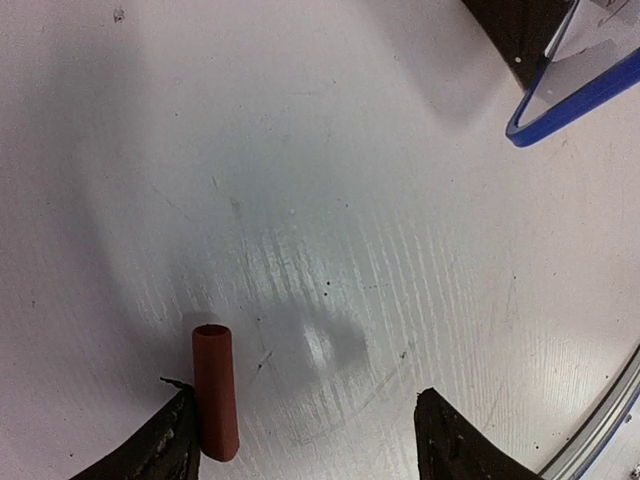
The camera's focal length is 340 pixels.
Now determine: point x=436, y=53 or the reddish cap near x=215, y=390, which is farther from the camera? Point x=436, y=53 is the farther one.
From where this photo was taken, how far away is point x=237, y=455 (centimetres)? I'd estimate 10.2 centimetres.
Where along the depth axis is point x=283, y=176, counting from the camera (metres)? Close to 0.101 metres.
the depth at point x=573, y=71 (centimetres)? Close to 7.8 centimetres.
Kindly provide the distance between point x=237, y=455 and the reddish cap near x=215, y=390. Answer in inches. Estimated: 1.6 inches.
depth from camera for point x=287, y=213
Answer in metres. Around 0.102 metres.
